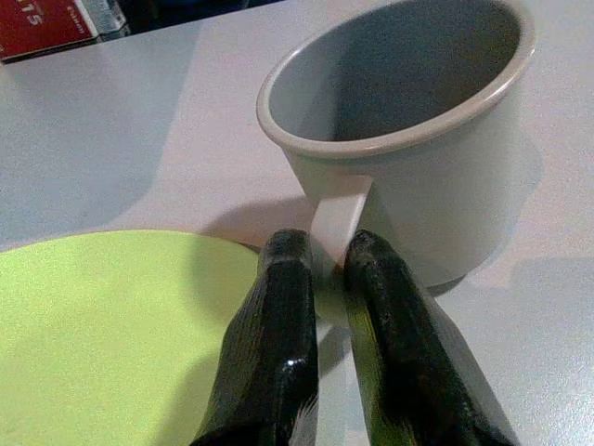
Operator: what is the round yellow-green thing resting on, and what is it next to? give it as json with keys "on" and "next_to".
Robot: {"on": "light-coloured table", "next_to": "mug"}
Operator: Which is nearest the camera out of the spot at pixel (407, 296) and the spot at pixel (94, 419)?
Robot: the spot at pixel (407, 296)
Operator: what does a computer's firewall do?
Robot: it filters network traffic and blocks connections that aren't allowed.
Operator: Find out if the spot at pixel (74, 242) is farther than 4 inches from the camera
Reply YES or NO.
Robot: YES
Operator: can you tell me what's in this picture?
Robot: a gripper with two dark fingers is at the handle of a pale mug on a light table, with a yellow-green disc on the left and part of a red box at the top left.
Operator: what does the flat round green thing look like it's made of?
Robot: it looks like it's made of plastic.
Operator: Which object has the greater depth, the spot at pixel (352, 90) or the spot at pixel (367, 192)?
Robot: the spot at pixel (352, 90)
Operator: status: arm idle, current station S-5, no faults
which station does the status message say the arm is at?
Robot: the status message says it's at station S-5.
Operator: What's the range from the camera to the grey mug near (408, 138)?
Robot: about 3.6 inches
